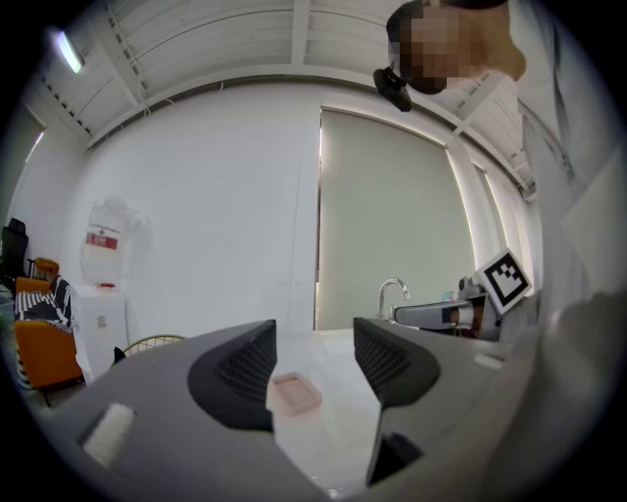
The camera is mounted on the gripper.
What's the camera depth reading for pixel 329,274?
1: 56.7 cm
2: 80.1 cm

2

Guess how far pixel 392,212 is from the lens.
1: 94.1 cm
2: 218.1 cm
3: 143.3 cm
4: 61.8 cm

1

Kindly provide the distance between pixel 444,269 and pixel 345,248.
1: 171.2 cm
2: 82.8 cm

2

